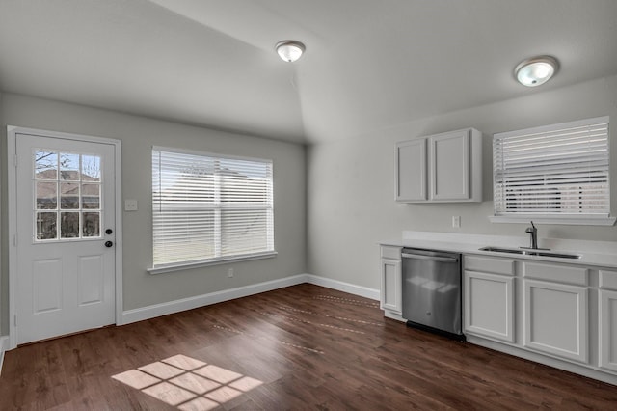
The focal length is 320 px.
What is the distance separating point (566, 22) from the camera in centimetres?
246

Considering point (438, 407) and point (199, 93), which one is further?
point (199, 93)

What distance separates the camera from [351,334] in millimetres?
3355

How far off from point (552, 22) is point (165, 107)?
3.78 m

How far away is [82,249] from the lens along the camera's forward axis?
3.42 m

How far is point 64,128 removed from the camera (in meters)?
3.32

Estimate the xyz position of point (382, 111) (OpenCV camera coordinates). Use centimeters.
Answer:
(93, -119, 408)

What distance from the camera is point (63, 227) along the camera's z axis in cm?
333

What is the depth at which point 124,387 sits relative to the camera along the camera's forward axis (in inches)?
94.5

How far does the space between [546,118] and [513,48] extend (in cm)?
82

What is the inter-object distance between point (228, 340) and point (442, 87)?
3.42m

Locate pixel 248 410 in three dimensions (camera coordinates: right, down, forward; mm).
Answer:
(-395, 1344, 2115)

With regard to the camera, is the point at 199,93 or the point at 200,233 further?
the point at 200,233

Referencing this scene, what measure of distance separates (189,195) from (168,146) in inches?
26.3

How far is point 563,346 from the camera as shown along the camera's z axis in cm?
256

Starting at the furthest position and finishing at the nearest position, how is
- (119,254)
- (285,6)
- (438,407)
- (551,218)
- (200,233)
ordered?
(200,233)
(119,254)
(551,218)
(285,6)
(438,407)

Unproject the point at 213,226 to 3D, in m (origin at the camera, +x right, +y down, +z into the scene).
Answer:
(-1.32, 0.29, 4.47)

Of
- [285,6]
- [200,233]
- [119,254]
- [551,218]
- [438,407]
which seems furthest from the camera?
[200,233]

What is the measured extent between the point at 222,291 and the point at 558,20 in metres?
4.55

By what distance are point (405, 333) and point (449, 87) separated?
8.61 ft

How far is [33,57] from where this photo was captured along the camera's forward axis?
2736mm

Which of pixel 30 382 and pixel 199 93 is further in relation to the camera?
pixel 199 93

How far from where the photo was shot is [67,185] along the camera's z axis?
3344 mm
